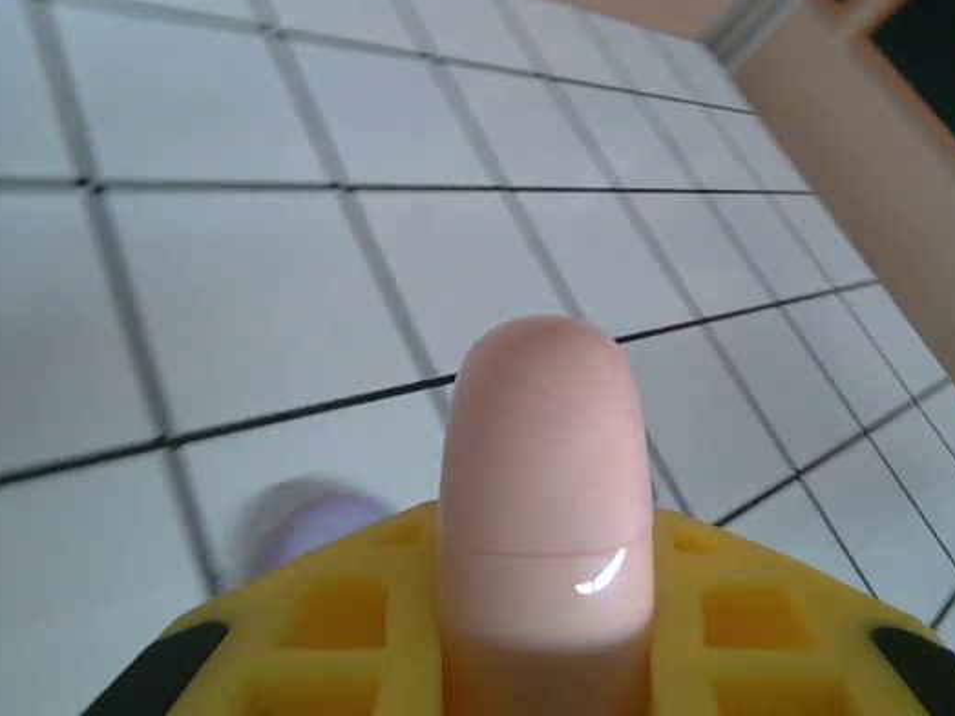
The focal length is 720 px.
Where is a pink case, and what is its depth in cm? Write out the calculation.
Location: (546, 442)
Endpoints: (437, 515), (652, 515)
Apparent span = 652 - 437 = 215 px
Real span: about 2.0 cm
Depth = focal length * real span / apparent span = 720 * 2.0 / 215 = 6.7 cm
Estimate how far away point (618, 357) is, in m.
0.076
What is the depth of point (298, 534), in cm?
20.5
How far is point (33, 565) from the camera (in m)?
0.181
